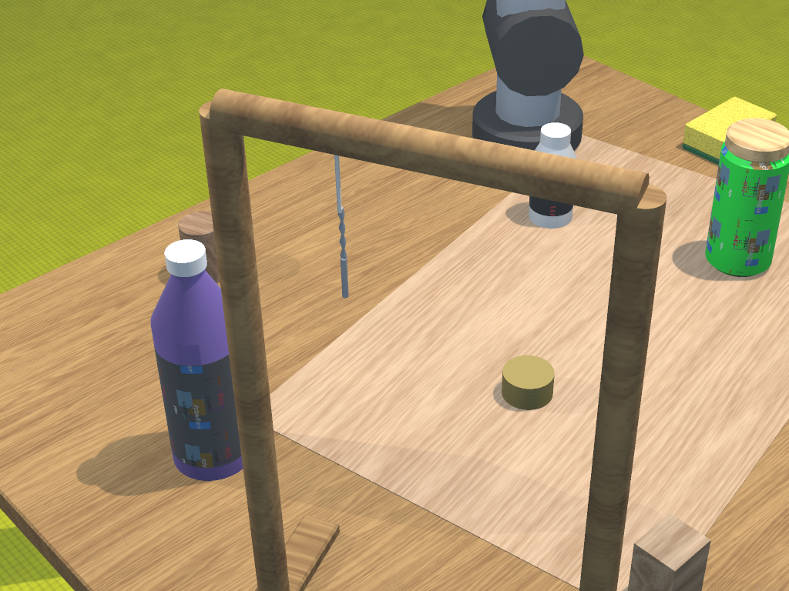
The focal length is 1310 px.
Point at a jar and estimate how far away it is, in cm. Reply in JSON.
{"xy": [748, 197], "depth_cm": 121.7}
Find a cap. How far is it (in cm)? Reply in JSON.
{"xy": [528, 382], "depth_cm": 112.3}
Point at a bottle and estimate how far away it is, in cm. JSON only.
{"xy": [196, 367], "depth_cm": 99.9}
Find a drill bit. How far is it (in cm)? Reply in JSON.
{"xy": [344, 256], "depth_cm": 74.7}
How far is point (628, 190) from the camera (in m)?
0.634
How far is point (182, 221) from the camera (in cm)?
126.5
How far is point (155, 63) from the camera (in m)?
3.588
